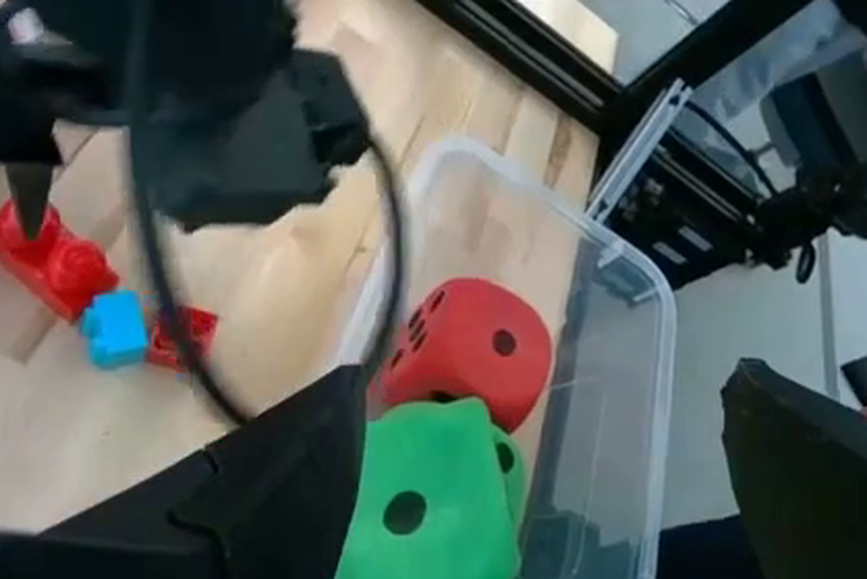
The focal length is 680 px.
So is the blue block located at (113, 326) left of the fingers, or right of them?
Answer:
left
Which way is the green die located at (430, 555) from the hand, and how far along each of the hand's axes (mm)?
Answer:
31 to the left, 143 down and 118 forward
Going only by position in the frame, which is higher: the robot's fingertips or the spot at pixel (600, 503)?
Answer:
the robot's fingertips
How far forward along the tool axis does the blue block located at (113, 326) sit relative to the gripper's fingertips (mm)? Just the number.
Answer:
216
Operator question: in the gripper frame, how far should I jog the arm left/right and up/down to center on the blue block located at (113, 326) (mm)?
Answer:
200 to the left and 88 down
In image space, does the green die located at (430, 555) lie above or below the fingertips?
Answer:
below
